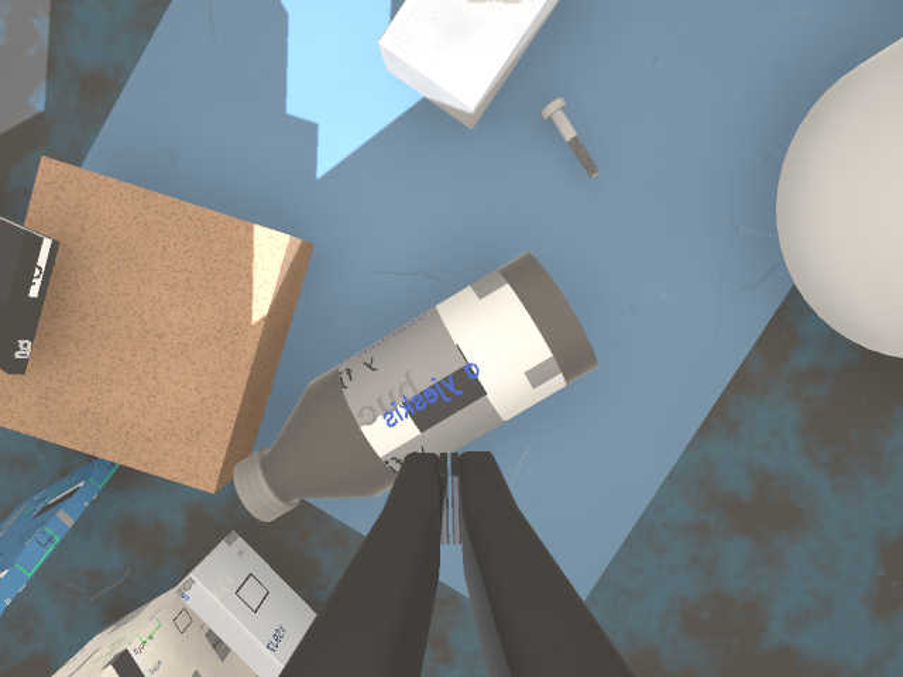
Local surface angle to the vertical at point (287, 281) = 0 degrees
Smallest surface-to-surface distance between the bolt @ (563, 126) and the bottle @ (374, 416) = 2.0 inches
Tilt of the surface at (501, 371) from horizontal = 12 degrees
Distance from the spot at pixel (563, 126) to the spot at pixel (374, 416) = 6.2 inches
